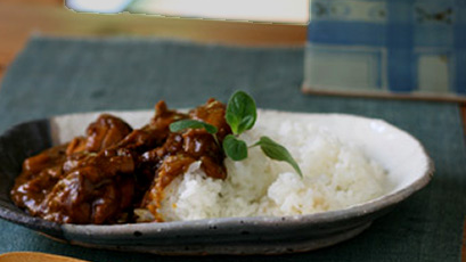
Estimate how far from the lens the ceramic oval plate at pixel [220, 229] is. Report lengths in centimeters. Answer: Roughly 74.3 cm.
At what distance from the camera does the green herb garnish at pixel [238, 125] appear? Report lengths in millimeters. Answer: Close to 784 mm.
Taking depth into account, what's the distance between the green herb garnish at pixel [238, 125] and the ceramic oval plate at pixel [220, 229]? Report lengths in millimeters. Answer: They're about 66 mm apart.
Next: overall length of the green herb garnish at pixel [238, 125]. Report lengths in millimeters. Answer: It measures roughly 71 mm.
